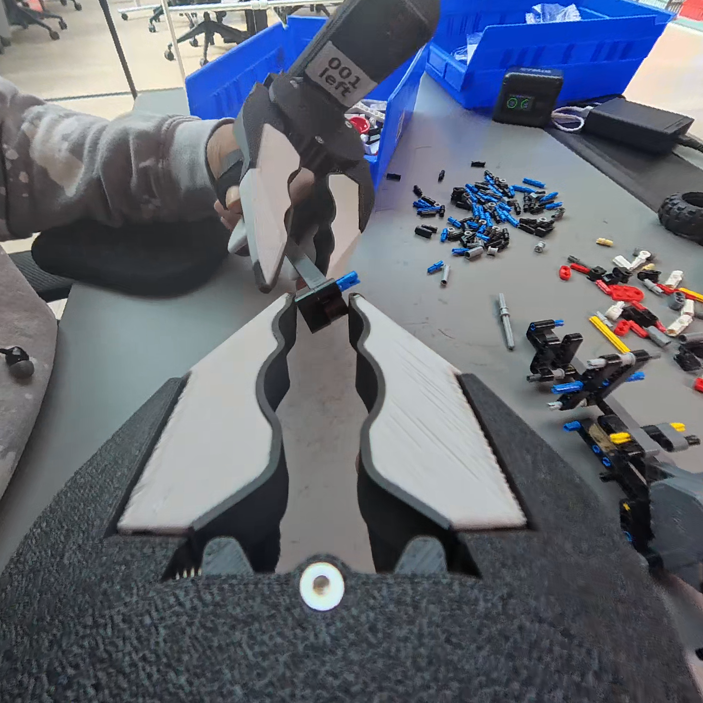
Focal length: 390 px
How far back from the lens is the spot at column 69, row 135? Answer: About 29.8 centimeters.
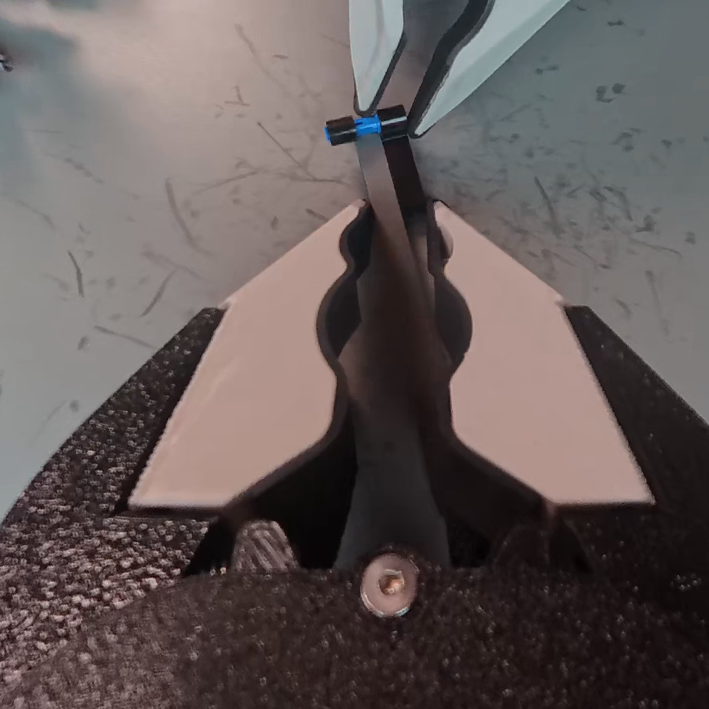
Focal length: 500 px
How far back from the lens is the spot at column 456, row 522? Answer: About 14.4 centimeters.
